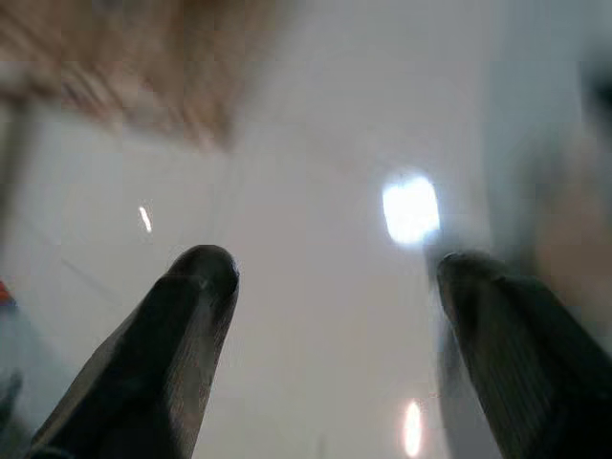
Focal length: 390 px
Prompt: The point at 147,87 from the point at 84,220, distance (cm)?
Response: Approx. 48.0 centimeters

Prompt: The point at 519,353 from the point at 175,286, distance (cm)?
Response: Approx. 6.3 centimeters

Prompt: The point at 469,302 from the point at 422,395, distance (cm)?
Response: Approx. 61.1 centimeters

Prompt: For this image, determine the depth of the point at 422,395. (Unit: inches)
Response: Approx. 24.4 inches

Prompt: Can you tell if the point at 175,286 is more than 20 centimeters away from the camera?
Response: No

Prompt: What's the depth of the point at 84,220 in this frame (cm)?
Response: Approx. 89.5 centimeters

